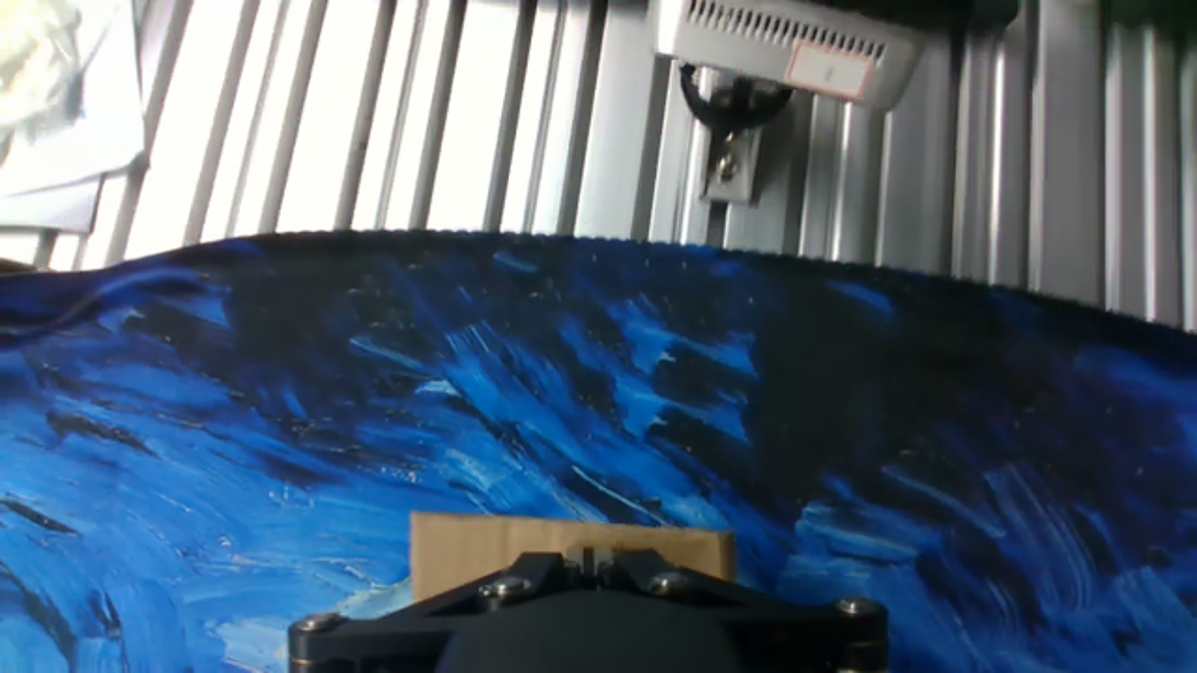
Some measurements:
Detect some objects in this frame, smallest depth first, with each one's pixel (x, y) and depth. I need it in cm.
1. white paper: [70, 208], 44.6 cm
2. white paper: [107, 135], 45.5 cm

